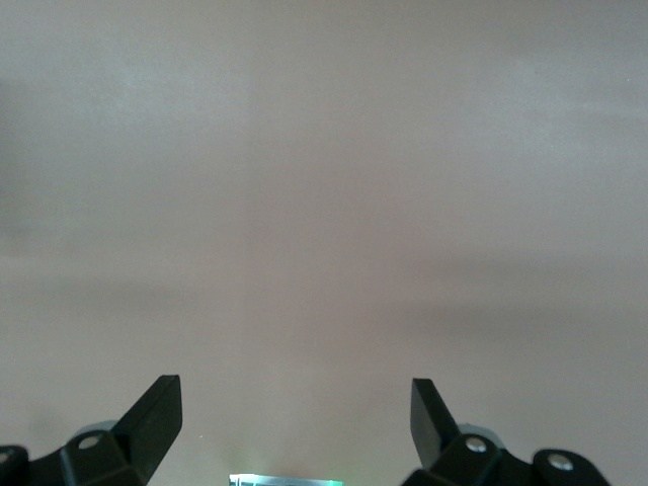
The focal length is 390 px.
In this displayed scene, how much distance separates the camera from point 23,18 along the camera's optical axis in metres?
0.518

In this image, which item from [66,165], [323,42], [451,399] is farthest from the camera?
[451,399]

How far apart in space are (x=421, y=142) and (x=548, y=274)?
275mm

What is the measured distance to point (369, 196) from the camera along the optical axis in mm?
560

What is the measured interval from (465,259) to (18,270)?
67.0 cm

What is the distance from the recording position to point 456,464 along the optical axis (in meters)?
0.098

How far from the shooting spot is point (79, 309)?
0.598 metres

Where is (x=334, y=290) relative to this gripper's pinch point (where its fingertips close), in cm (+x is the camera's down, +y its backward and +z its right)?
(0.8, -42.4, 2.3)

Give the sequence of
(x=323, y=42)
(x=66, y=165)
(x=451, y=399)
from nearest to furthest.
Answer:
(x=323, y=42) → (x=66, y=165) → (x=451, y=399)

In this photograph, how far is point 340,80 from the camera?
529mm

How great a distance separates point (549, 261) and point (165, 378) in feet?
1.904

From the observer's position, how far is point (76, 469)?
97 millimetres

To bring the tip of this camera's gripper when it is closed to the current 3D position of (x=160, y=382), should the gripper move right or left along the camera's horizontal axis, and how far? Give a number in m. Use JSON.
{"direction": "left", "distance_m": 0.049}

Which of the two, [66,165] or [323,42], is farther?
[66,165]

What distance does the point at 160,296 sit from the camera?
0.593 meters

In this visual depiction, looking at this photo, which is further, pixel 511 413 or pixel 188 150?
pixel 511 413

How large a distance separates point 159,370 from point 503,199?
584 mm

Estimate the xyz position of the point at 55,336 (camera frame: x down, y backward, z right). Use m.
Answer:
(0.144, -0.608, -0.425)

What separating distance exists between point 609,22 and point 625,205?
0.246 meters

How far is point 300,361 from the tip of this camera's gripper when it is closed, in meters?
0.465

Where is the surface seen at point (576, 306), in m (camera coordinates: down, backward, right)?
(0.094, -0.588, 0.379)

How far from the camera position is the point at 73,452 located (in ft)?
0.330

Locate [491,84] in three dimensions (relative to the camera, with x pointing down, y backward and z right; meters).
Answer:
(-0.217, -0.527, 0.224)

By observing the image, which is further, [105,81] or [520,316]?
[520,316]

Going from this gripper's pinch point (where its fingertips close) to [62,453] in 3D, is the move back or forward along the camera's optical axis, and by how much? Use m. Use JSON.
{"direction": "back", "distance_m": 0.062}

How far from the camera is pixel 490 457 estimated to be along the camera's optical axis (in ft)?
0.326

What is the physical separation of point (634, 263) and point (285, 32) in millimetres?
600
